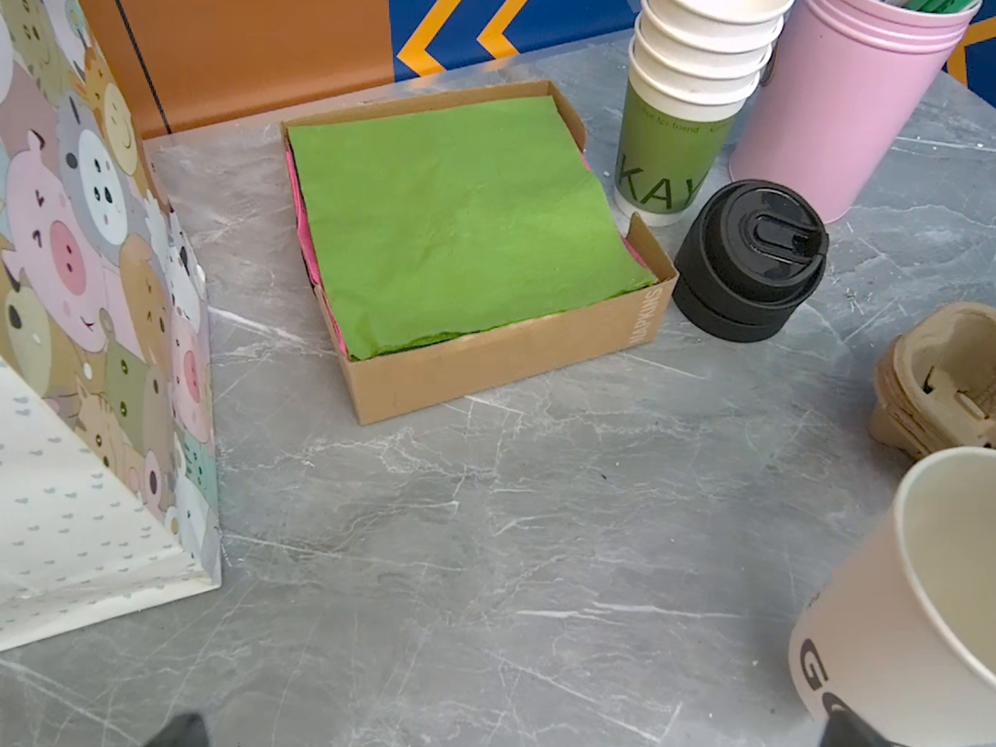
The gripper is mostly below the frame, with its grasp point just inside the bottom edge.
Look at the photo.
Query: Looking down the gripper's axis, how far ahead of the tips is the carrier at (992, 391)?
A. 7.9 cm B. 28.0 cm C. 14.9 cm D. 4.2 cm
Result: B. 28.0 cm
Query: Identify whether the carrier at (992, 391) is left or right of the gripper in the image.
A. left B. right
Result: B. right
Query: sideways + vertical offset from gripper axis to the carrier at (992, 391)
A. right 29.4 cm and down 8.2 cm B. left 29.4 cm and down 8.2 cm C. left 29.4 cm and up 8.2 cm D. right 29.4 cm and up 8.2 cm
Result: A. right 29.4 cm and down 8.2 cm
